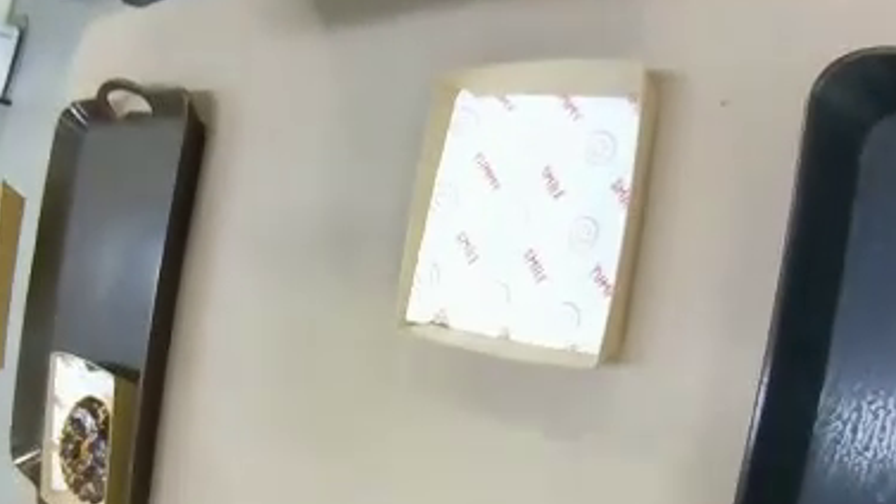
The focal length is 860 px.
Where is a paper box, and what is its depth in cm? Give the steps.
Pixel: (528, 205)
Edges: (505, 354), (549, 63)
Apparent size = √((549 − 505)² + (354 − 63)²) = 294 px
True size ≈ 15.6 cm
Depth = focal length × true size ÷ apparent size = 860 × 15.6 ÷ 294 = 45.6 cm
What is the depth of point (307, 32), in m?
0.587
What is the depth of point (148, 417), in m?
0.669
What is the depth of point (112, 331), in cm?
73.8
